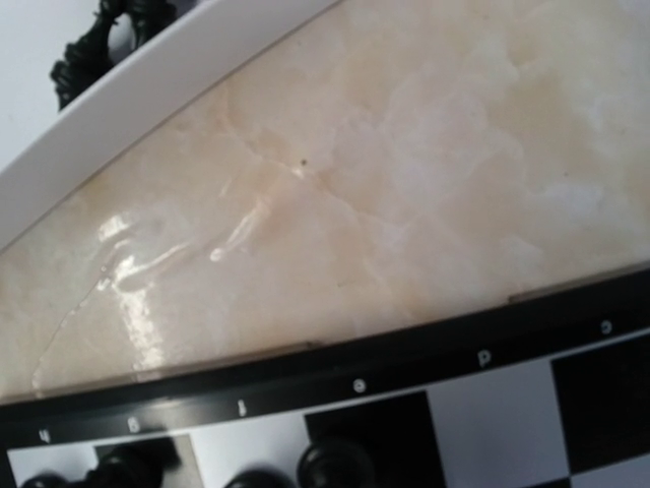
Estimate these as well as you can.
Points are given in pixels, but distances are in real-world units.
The spot at (284, 406) and the spot at (55, 414) are 70 millimetres apart.
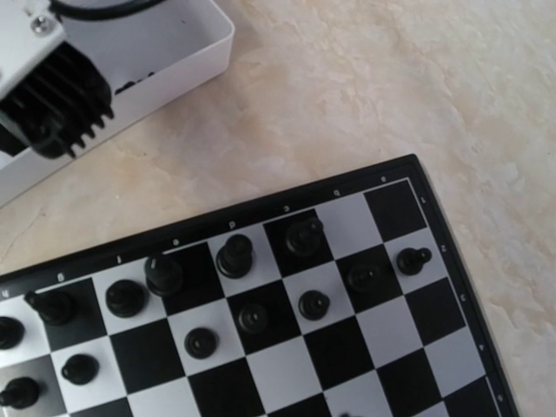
The spot at (444, 395) and the spot at (59, 383) are 207 millimetres apart.
